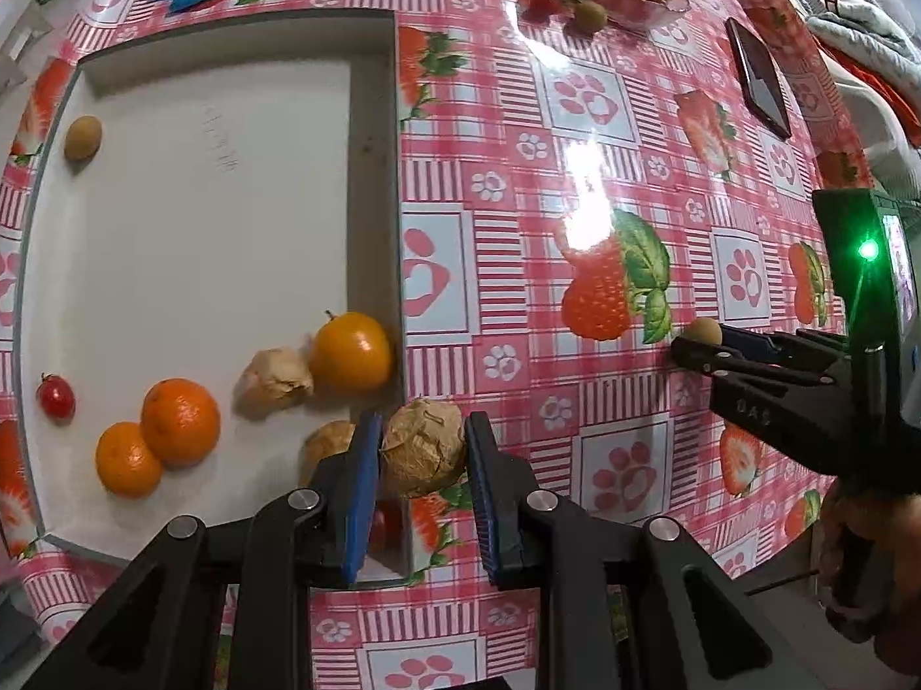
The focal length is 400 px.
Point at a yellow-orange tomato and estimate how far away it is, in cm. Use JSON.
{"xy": [352, 358], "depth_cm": 16.0}
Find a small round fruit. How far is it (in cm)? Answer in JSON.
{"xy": [127, 467], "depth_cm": 13.8}
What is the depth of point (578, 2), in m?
0.240
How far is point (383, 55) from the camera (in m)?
0.205
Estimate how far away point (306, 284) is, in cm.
18.8
